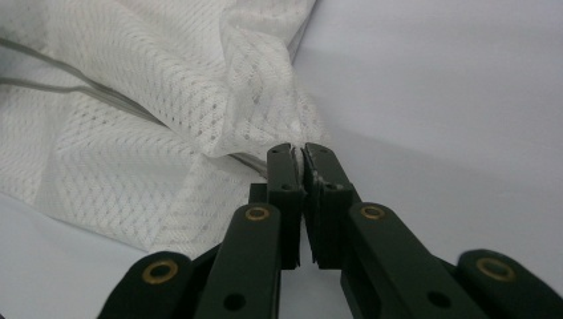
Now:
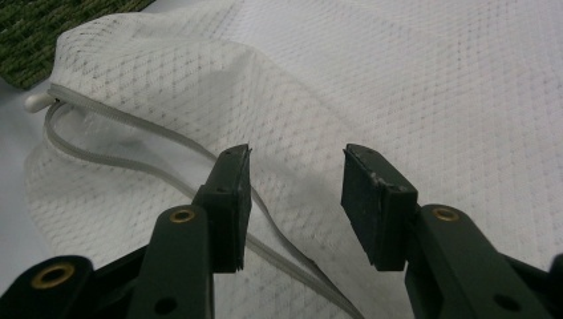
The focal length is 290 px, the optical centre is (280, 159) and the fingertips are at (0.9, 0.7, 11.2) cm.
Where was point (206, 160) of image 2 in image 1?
[43, 63]
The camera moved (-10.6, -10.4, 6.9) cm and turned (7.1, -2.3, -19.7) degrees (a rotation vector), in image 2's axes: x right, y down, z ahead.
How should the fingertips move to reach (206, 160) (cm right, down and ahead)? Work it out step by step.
Match in image 1: (43, 63)
Lens distortion: small
With the camera's turn undone = (43, 63) rotated by (-7.1, 2.3, 19.7) degrees = (108, 37)
Parallax in y = 37 − 160 = -123 px
Pixels from centre = 37 − 159 = -122 px
Depth = (focal length × move down − pixels from centre × move ahead) ÷ parallax = (290 × (-10.4) − (-122) × 6.9) ÷ (-123) = (-3016 − (-841.8)) ÷ (-123) = -2174.2 ÷ (-123) = 17.7 cm
Right of the camera = (x − centre x) × depth ÷ focal length = (206 − 280) × 17.7 ÷ 290 = -4.5 cm
Down from the camera = (y − centre y) × depth ÷ focal length = (160 − 159) × 17.7 ÷ 290 = 0.1 cm
Offset = (right, down, depth) − fingertips = (-4.5, 0.1, 17.7) − (0.9, 0.7, 11.2) = (-5.4, -0.6, 6.5) cm
Between the fingers? no
